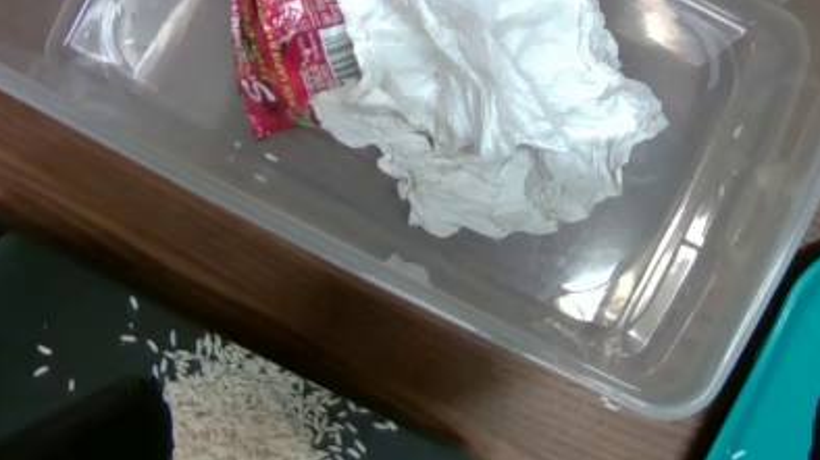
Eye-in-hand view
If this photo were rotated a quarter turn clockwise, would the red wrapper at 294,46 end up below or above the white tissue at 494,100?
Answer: above
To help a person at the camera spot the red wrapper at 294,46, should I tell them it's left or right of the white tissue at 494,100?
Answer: left
